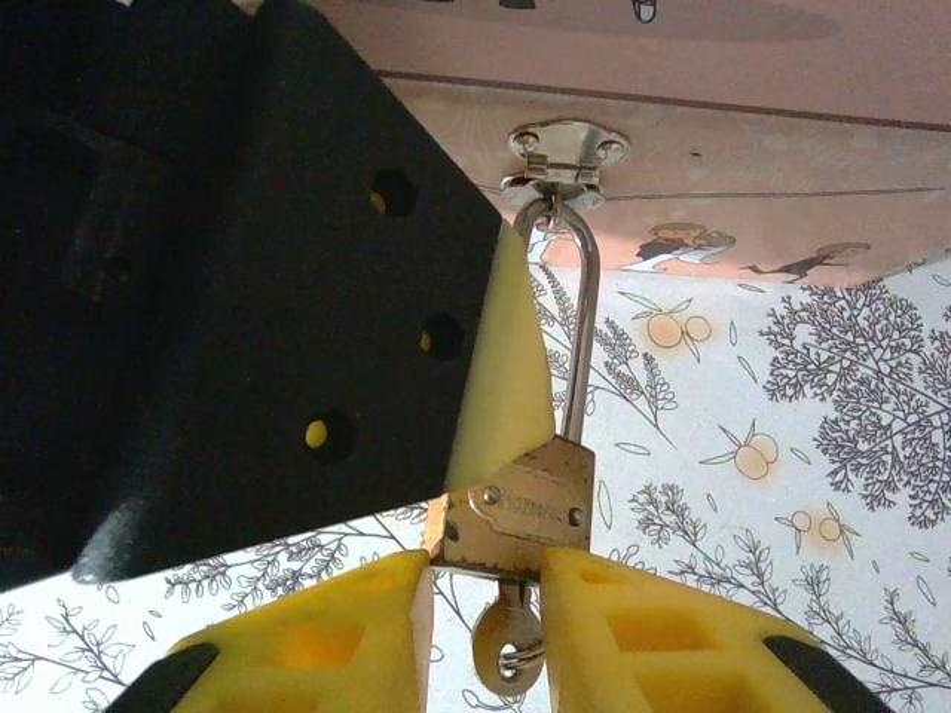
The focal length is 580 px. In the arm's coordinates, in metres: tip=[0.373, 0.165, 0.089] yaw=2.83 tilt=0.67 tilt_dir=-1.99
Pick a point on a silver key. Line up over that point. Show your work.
Silver key: at (510, 651)
Spot straight below the gripper: (487, 577)
Gap right in the picture ~ 0.004 m
Gap up in the picture ~ -0.012 m
Picture right, in the arm's axes = (cos(yaw), sin(yaw)) = (cos(2.83), sin(2.83)) = (-0.952, 0.307)
Picture up, in the arm's axes = (-sin(yaw), cos(yaw)) = (-0.307, -0.952)
Move = gap right * picture right + gap up * picture up = 0.004 * (-0.952, 0.307) + (-0.012) * (-0.307, -0.952) = (0.000, 0.013) m
Target = tip + move = (0.373, 0.165) + (0.000, 0.013) = (0.373, 0.178) m
Distance to move = sqrt(0.000**2 + 0.013**2) = 0.013 m
Lined up already (within 0.02 m)? 0.013 < 0.02, so yes
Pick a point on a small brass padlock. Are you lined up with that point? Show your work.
Small brass padlock: at (522, 507)
Spot straight below the gripper: (487, 577)
Gap right in the picture ~ 0.006 m
Gap up in the picture ~ 0.011 m
Picture right, in the arm's axes = (cos(yaw), sin(yaw)) = (cos(2.83), sin(2.83)) = (-0.952, 0.307)
Picture up, in the arm's axes = (-sin(yaw), cos(yaw)) = (-0.307, -0.952)
Move = gap right * picture right + gap up * picture up = 0.006 * (-0.952, 0.307) + 0.011 * (-0.307, -0.952) = (-0.009, -0.009) m
Target = tip + move = (0.373, 0.165) + (-0.009, -0.009) = (0.364, 0.156) m
Distance to move = sqrt((-0.009)**2 + (-0.009)**2) = 0.013 m
Lined up (within 0.02 m)? 0.013 < 0.02, so yes
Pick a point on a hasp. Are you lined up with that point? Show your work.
Hasp: at (565, 153)
Spot straight below the gripper: (487, 577)
Gap right in the picture ~ 0.020 m
Gap up in the picture ~ 0.085 m
Picture right, in the arm's axes = (cos(yaw), sin(yaw)) = (cos(2.83), sin(2.83)) = (-0.952, 0.307)
Picture up, in the arm's axes = (-sin(yaw), cos(yaw)) = (-0.307, -0.952)
Move = gap right * picture right + gap up * picture up = 0.020 * (-0.952, 0.307) + 0.085 * (-0.307, -0.952) = (-0.045, -0.075) m
Target = tip + move = (0.373, 0.165) + (-0.045, -0.075) = (0.328, 0.090) m
Distance to move = sqrt((-0.045)**2 + (-0.075)**2) = 0.087 m
Lined up (within 0.02 m)? 0.087 >= 0.02, so no
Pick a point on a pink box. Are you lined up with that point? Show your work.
Pink box: at (669, 149)
Spot straight below the gripper: (487, 577)
Gap right in the picture ~ 0.040 m
Gap up in the picture ~ 0.083 m
Picture right, in the arm's axes = (cos(yaw), sin(yaw)) = (cos(2.83), sin(2.83)) = (-0.952, 0.307)
Picture up, in the arm's axes = (-sin(yaw), cos(yaw)) = (-0.307, -0.952)
Move = gap right * picture right + gap up * picture up = 0.040 * (-0.952, 0.307) + 0.083 * (-0.307, -0.952) = (-0.064, -0.067) m
Target = tip + move = (0.373, 0.165) + (-0.064, -0.067) = (0.309, 0.098) m
Distance to move = sqrt((-0.064)**2 + (-0.067)**2) = 0.093 m
Lined up (within 0.02 m)? 0.093 >= 0.02, so no
